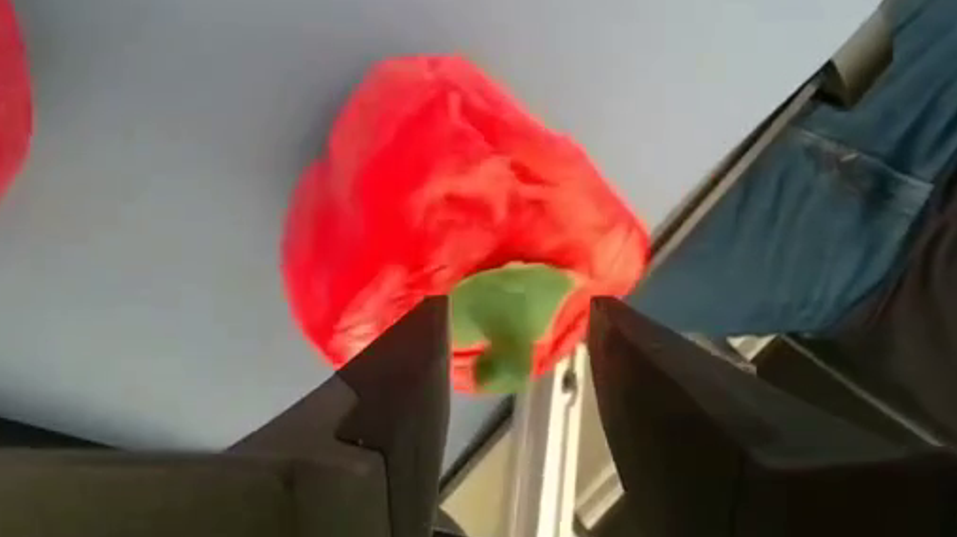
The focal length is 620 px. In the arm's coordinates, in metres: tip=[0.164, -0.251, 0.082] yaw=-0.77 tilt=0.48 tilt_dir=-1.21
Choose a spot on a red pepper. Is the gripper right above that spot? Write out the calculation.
Red pepper: pixel (437, 195)
Where the gripper would land: (515, 324)
Offset right in the picture ≈ -0.009 m
Offset up in the picture ≈ 0.022 m
Picture right, in the arm's axes = (cos(yaw), sin(yaw)) = (cos(-0.77), sin(-0.77)) = (0.718, -0.696)
Picture up, in the arm's axes = (-sin(yaw), cos(yaw)) = (0.696, 0.718)
Move = offset right × picture right + offset up × picture up = -0.009 × (0.718, -0.696) + 0.022 × (0.696, 0.718) = (0.009, 0.022) m
Goal = tip + move = (0.164, -0.251) + (0.009, 0.022) = (0.173, -0.229) m
Distance to move = √(0.009² + 0.022²) = 0.024 m
Lined up (within 0.02 m)? 0.024 ≥ 0.02, so no
